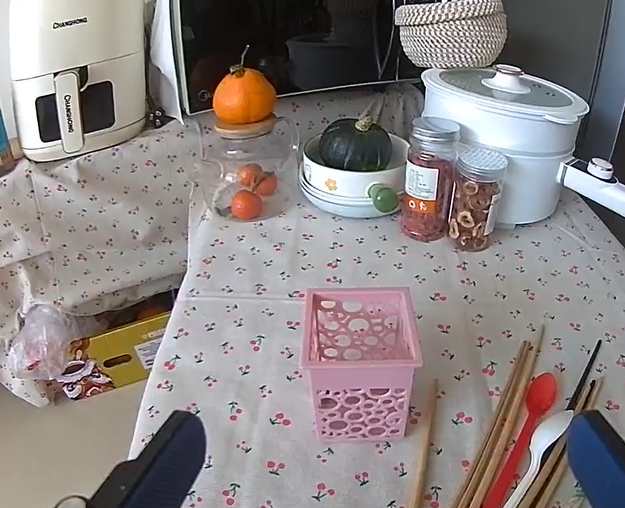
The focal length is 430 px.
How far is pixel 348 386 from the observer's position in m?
0.27

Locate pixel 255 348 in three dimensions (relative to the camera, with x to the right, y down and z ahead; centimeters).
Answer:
(-5.5, 8.8, 40.2)

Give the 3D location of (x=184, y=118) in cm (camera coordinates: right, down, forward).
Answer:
(-20.4, -21.1, 63.2)

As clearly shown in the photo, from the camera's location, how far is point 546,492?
0.820ft

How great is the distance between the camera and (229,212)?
583 mm

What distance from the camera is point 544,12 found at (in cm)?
63.6

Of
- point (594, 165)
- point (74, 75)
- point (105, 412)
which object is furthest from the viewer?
point (105, 412)

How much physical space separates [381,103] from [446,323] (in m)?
0.52

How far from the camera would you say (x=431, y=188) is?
48.7cm

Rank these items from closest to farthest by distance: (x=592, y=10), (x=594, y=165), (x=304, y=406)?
(x=304, y=406)
(x=594, y=165)
(x=592, y=10)

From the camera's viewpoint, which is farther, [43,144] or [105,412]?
[105,412]

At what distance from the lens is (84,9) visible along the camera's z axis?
0.49 m

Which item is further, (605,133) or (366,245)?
(605,133)

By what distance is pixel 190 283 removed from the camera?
48.2 cm

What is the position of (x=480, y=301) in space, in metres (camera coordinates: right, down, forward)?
(0.180, 0.050, 0.439)

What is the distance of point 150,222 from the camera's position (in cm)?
68.7

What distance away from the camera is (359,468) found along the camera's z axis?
0.971ft

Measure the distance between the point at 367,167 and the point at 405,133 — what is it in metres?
0.33

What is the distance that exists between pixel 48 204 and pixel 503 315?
2.174 ft

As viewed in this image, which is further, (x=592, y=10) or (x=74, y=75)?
(x=592, y=10)

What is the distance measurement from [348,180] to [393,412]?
1.027ft

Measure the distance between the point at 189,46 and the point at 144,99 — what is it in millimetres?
148

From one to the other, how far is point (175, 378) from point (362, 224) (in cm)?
31.0
